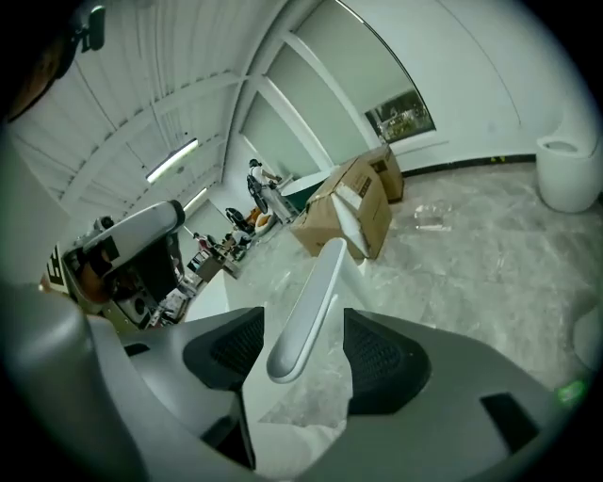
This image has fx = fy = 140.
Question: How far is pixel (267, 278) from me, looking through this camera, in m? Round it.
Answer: From the lens, pixel (267, 278) is about 2.0 m away.

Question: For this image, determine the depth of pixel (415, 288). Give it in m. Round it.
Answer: Seen from the camera, pixel (415, 288) lies at a depth of 0.7 m.

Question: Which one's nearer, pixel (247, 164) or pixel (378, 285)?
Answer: Comparing how far pixel (247, 164) and pixel (378, 285) are from the camera, the nearer is pixel (378, 285).

